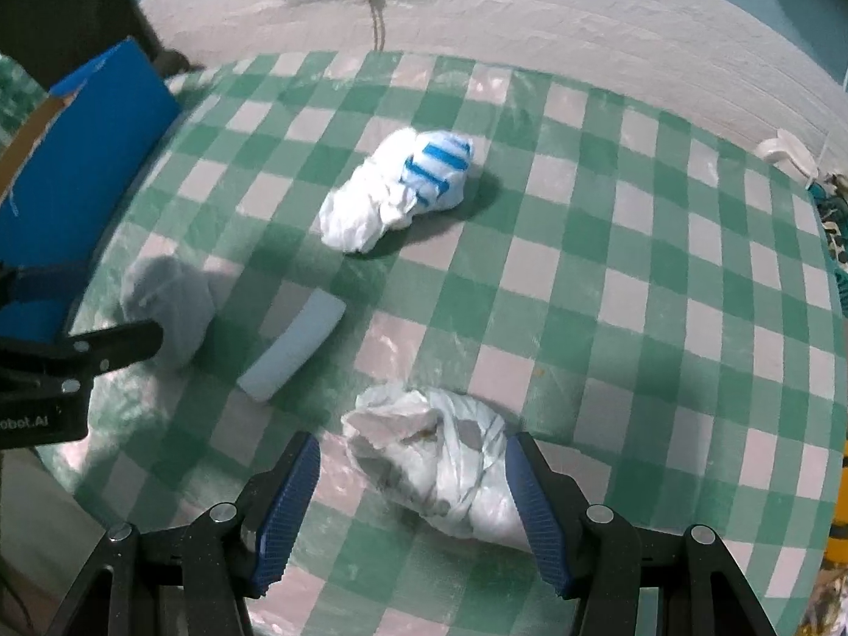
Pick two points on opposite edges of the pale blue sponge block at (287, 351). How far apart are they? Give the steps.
True size ≈ 6.9 cm
Edge pixels: (249, 396), (335, 296)
Size in pixels = √((335 - 249)² + (396 - 296)²) = 132 px
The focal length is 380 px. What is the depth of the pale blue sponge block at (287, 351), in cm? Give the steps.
Depth = focal length × true size / size in pixels = 380 × 6.9 / 132 = 19.9 cm
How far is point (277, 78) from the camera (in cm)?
25.1
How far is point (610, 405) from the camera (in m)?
0.179
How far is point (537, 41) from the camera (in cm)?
55.7
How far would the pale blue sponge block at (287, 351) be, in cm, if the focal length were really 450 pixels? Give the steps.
Depth = focal length × true size / size in pixels = 450 × 6.9 / 132 = 23.5 cm
